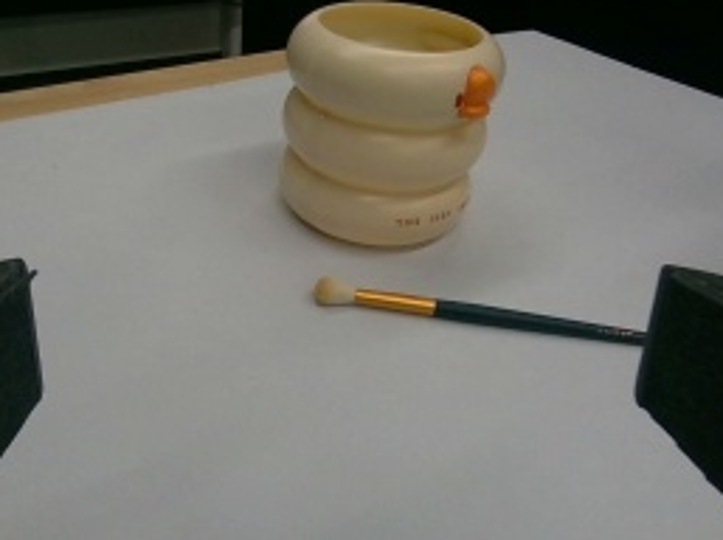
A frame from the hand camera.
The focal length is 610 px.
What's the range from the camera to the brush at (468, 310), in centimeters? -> 27.1 cm.
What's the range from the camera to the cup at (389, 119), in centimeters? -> 26.5 cm.
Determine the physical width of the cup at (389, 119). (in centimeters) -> 9.4 cm.
